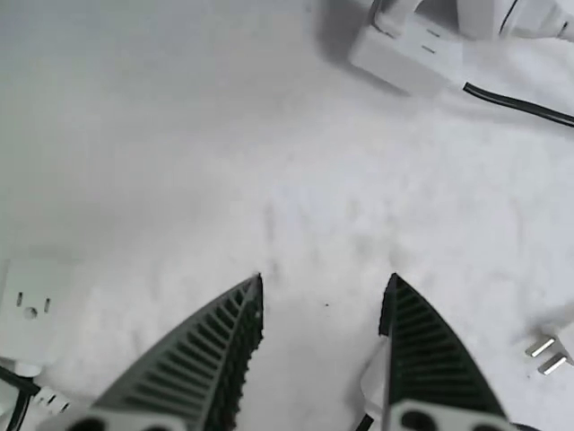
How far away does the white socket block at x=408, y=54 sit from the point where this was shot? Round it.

The white socket block at x=408, y=54 sits 0.18 m from the camera.

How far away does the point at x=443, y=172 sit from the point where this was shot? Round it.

The point at x=443, y=172 sits 0.19 m from the camera.

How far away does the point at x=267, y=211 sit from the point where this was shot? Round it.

The point at x=267, y=211 sits 0.19 m from the camera.

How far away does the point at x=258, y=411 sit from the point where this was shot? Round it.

The point at x=258, y=411 sits 0.20 m from the camera.

